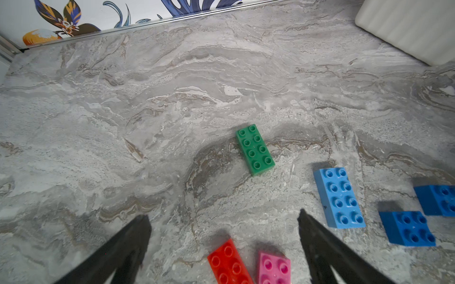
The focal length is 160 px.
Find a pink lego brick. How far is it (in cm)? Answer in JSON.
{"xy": [274, 269], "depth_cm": 16.6}
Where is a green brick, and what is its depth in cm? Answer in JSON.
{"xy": [259, 161], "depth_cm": 21.4}
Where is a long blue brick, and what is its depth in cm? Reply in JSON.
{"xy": [340, 205], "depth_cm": 18.6}
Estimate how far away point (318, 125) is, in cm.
25.1
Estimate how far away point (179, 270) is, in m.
0.186
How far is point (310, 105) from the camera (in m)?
0.266
